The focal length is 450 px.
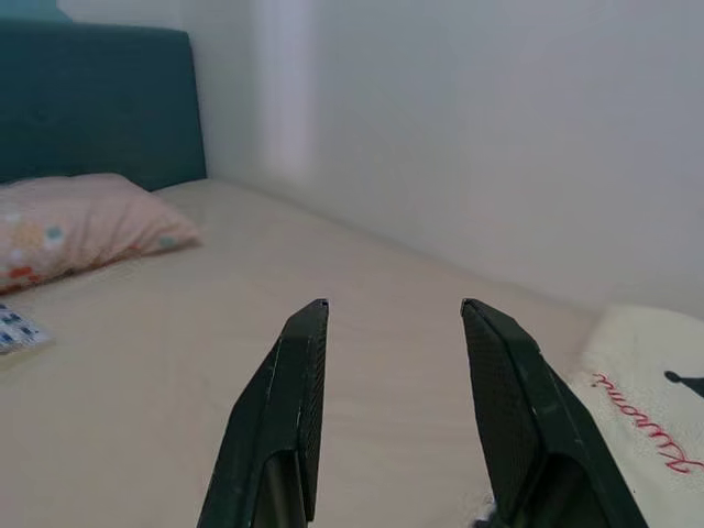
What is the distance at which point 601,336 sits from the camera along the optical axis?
0.67 metres

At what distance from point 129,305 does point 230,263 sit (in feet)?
0.70

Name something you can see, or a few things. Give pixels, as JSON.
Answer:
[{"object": "dark teal headboard", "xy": [100, 99]}]

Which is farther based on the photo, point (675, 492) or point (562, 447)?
point (675, 492)

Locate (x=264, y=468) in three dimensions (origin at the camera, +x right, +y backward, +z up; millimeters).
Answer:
(-13, -63, -29)

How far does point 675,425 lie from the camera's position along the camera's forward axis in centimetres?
52.1

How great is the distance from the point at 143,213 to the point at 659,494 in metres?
0.98

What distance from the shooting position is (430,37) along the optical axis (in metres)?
0.85

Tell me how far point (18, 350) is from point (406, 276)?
2.250 ft

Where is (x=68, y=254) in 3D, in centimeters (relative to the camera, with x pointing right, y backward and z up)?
(-56.6, -88.1, 1.2)

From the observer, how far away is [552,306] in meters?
0.83

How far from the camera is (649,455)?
0.48 m

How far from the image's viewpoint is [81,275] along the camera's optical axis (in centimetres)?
91.9

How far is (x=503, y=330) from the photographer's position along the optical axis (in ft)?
0.29

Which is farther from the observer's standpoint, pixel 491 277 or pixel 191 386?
pixel 491 277

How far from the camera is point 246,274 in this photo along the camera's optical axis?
91.8 centimetres

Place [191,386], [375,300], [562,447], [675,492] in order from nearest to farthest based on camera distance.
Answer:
1. [562,447]
2. [675,492]
3. [191,386]
4. [375,300]

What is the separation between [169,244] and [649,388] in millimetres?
919
